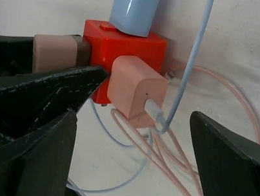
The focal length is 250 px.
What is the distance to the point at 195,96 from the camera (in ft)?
0.76

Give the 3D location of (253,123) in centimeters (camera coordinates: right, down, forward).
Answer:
(9.6, 2.0, 19.5)

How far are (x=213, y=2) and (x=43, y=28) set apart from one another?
0.31m

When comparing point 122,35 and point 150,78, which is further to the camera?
point 122,35

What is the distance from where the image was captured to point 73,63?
21.5 cm

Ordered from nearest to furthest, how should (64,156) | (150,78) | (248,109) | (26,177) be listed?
(26,177) < (64,156) < (150,78) < (248,109)

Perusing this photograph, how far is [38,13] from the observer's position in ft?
1.37

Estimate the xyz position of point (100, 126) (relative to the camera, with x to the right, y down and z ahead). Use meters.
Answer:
(-0.041, 0.040, 0.363)

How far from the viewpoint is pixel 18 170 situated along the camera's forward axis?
0.08 m

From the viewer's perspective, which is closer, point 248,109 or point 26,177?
point 26,177

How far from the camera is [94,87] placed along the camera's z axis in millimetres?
200

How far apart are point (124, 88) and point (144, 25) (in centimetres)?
6.0

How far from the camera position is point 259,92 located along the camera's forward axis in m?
0.19

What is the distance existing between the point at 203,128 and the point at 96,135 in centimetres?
27.3

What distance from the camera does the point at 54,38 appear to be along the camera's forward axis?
213 mm

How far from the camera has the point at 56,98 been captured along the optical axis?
18.6 cm

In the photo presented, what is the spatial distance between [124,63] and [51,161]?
102 mm
